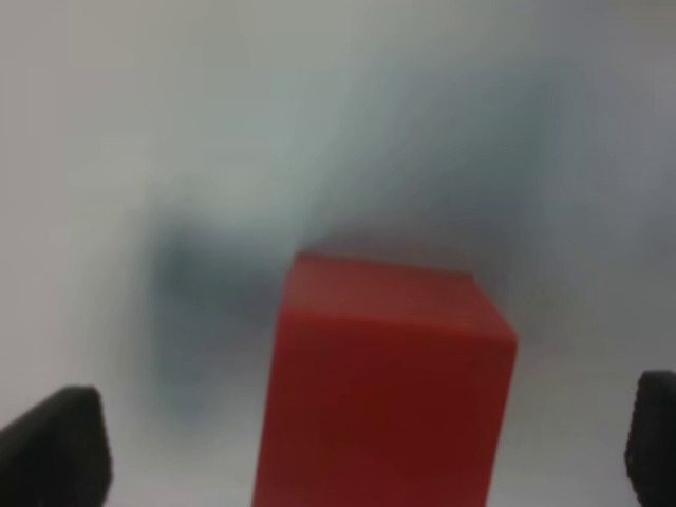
Query: I'd like the distance from the camera to the spot at pixel [189, 93]. Round it. Don't use digits.
Result: thirteen centimetres
Query: Which one's nearer, the spot at pixel [114, 489] or the red cube at [386, 380]?
Result: the red cube at [386, 380]
Query: how far between the red cube at [386, 380] and the spot at pixel [189, 93]
Round it. Don't use digits.
Result: seven centimetres
Query: How much distance separates the camera from the spot at pixel [1, 204]? Round it. Don't use digits.
Result: fourteen centimetres
Query: How far does the spot at pixel [554, 22] lie from the point of view of this shot? Round it. Don't use digits.
Result: thirteen centimetres
